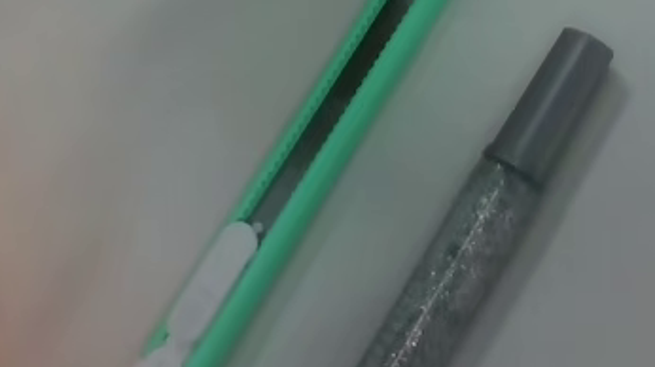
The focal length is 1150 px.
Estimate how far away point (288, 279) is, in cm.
25.8
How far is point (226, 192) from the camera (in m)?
0.273
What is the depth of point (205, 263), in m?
0.255
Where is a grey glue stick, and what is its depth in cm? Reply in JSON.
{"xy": [462, 303], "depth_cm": 23.2}
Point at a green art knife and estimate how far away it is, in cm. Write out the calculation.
Pixel: (311, 182)
Edges: (263, 164), (323, 201)
Apparent size = sqrt((323 - 263)^2 + (201 - 164)^2) = 70 px
Real size: about 1.6 cm
Depth = focal length * real size / apparent size = 1150 * 1.6 / 70 = 26.3 cm
